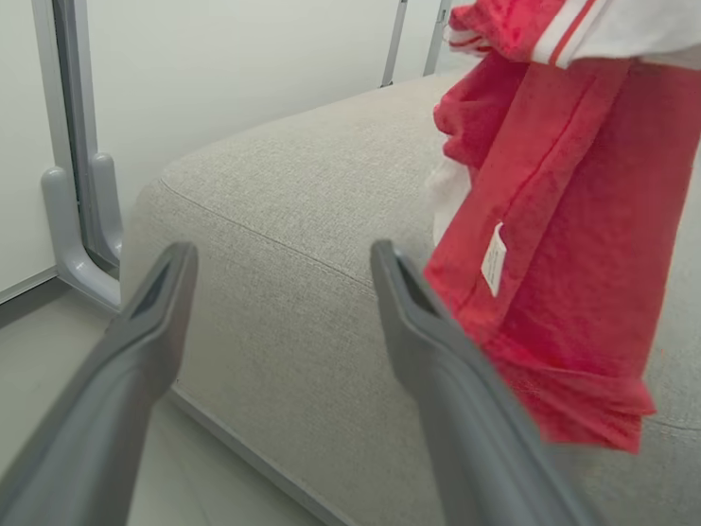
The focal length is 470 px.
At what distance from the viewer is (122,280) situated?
49.1 cm

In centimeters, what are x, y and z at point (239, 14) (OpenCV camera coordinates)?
(-20.0, -45.4, 78.9)

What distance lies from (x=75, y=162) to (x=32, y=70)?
162 mm

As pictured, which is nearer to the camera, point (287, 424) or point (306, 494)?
point (287, 424)

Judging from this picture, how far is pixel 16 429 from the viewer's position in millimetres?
536

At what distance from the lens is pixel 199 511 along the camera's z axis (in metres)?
0.51

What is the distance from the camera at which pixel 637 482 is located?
285mm

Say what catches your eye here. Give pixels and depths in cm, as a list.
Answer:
- seat (298, 206): 39.3 cm

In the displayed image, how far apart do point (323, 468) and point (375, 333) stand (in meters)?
0.15

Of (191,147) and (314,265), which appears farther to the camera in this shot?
(191,147)

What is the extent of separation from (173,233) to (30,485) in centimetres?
38.2

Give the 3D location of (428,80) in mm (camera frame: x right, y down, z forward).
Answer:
(151, -355, 892)

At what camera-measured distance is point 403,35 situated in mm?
1393

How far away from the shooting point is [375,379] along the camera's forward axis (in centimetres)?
33.7

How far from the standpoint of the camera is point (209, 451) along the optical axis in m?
0.57

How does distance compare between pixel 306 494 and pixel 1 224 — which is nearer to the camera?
pixel 306 494

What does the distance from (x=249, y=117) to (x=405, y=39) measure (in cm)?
70.7

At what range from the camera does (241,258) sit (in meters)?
0.38
